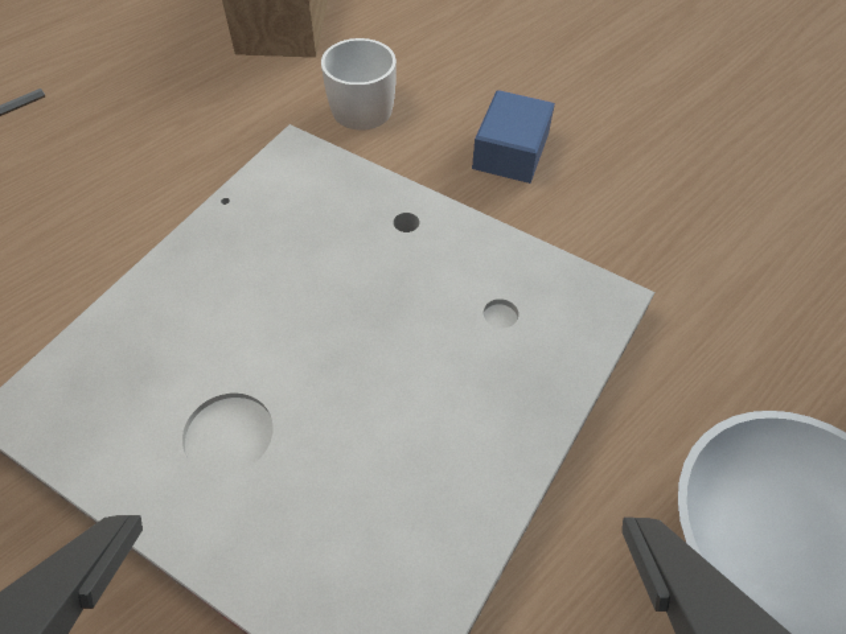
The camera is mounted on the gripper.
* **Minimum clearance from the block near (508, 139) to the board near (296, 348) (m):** 0.035 m
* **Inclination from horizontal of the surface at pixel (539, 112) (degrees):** 1°
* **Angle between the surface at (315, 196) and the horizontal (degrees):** 0°
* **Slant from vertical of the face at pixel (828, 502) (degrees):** 79°
